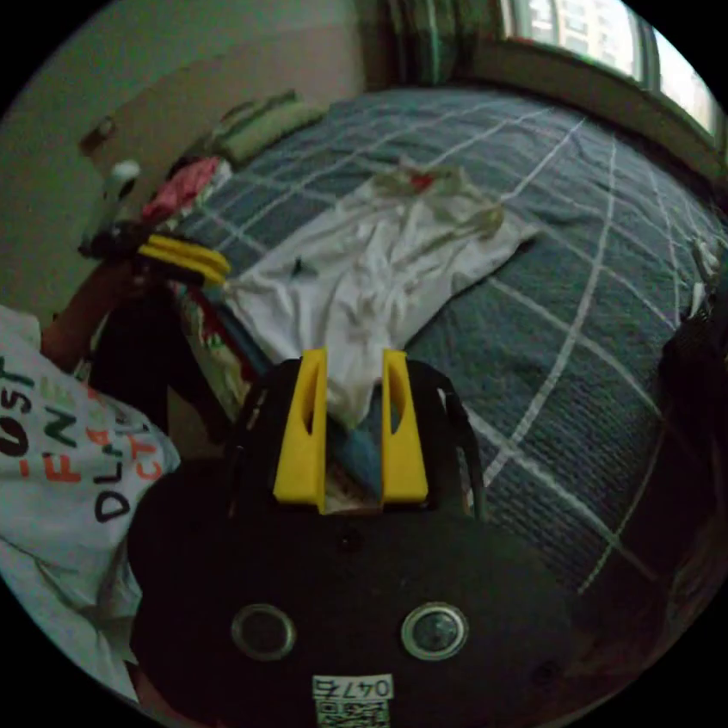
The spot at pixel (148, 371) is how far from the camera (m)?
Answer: 0.369
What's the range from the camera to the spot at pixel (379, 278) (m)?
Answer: 0.270
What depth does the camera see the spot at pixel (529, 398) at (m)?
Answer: 0.202
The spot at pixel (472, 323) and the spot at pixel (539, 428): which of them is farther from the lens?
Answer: spot at pixel (472, 323)
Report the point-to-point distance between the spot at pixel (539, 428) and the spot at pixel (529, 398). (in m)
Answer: 0.031
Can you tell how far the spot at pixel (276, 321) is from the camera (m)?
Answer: 0.275
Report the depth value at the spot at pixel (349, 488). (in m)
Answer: 0.212
